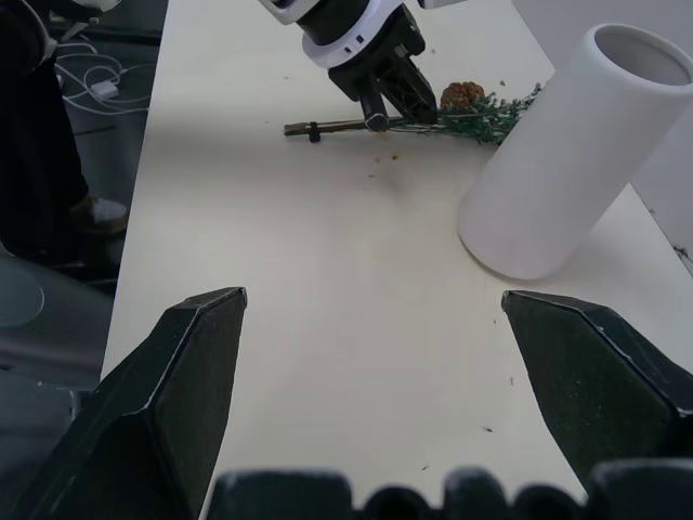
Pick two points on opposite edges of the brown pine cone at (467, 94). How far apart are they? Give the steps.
True size ≈ 3.7 cm
Opposite edges: (442, 96), (484, 94)
Apparent size = √((484 - 442)² + (96 - 94)²) = 42 px
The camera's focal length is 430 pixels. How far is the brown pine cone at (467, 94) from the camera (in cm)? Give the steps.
Depth = focal length × true size / apparent size = 430 × 3.7 / 42 = 37.9 cm
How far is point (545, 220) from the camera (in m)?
0.246
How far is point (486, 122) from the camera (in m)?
0.350
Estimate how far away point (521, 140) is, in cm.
24.0
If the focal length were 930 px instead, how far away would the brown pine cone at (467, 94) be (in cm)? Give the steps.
Depth = focal length × true size / apparent size = 930 × 3.7 / 42 = 81.9 cm
